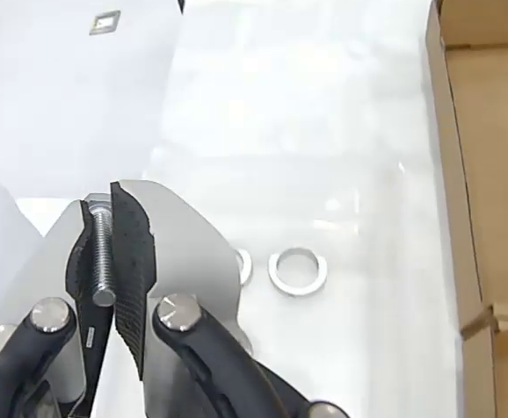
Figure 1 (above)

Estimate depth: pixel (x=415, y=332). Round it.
37 centimeters
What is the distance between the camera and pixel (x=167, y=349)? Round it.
8 centimeters
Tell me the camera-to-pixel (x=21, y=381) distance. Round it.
7 centimeters
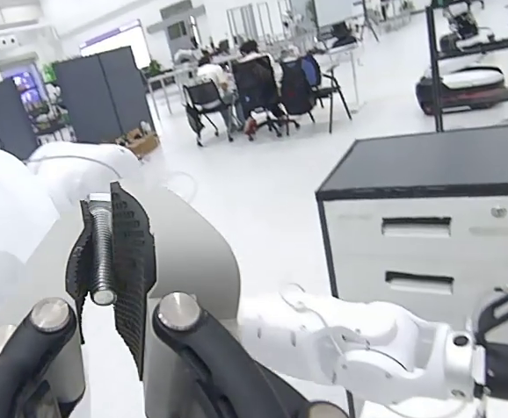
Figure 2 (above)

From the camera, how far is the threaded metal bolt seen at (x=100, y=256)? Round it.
12 centimeters
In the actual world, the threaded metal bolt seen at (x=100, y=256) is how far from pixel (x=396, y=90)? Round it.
494 centimeters
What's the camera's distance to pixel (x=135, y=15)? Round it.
652 centimeters
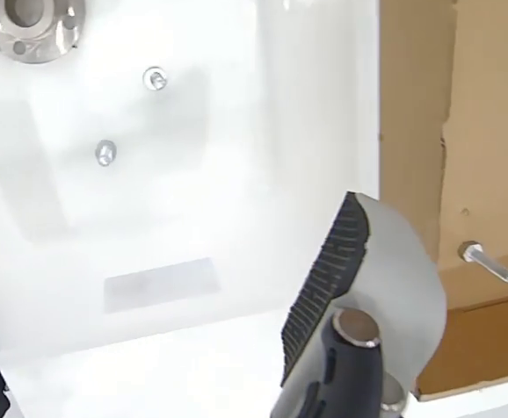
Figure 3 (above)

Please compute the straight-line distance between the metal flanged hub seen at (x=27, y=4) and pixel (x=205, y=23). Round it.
9 centimeters
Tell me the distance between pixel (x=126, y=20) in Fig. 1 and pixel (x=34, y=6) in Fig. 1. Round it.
62 centimeters
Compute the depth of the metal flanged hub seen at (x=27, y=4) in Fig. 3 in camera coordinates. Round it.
18 centimeters
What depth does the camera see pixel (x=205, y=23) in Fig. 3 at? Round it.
23 centimeters
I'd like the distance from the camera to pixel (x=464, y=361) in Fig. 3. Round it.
33 centimeters
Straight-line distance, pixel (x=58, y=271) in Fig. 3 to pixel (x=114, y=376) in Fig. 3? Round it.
11 centimeters
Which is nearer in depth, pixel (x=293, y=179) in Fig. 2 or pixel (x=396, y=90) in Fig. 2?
pixel (x=293, y=179) in Fig. 2
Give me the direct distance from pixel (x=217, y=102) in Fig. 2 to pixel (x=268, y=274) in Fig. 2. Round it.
251 centimeters
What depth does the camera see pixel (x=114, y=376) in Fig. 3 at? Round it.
32 centimeters
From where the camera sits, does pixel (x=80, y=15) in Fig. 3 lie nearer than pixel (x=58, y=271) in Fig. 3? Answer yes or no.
yes
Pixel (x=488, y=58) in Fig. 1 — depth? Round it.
48 centimeters
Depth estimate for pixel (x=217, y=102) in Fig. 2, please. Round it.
439 centimeters
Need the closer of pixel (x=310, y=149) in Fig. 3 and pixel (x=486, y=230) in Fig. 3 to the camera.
pixel (x=310, y=149) in Fig. 3
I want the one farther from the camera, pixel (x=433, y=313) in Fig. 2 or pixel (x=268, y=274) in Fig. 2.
pixel (x=268, y=274) in Fig. 2
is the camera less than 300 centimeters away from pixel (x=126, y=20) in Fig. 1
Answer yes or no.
yes
